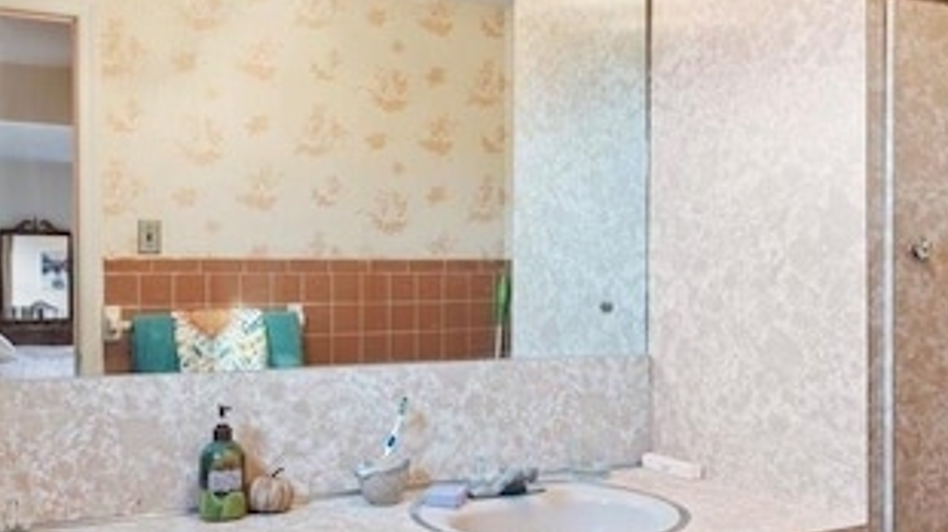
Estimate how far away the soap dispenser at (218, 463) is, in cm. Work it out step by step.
Edge pixels: (222, 405), (221, 521)
True size: about 19.2 cm
Size in pixels = sqrt((222 - 221)^2 + (521 - 405)^2) = 116 px
Focal length: about 970 px
Distance = focal length * true size / size in pixels = 970 * 19.2 / 116 = 160.6 cm
